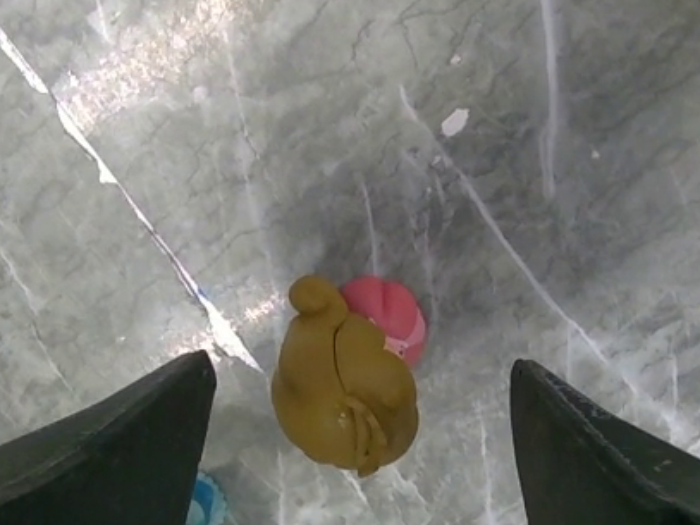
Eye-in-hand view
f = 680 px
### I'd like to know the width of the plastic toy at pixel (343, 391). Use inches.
Around 1.5 inches across.

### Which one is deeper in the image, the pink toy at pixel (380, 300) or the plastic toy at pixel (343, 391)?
That would be the pink toy.

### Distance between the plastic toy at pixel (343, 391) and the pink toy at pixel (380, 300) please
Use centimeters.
4.1 centimeters or so.

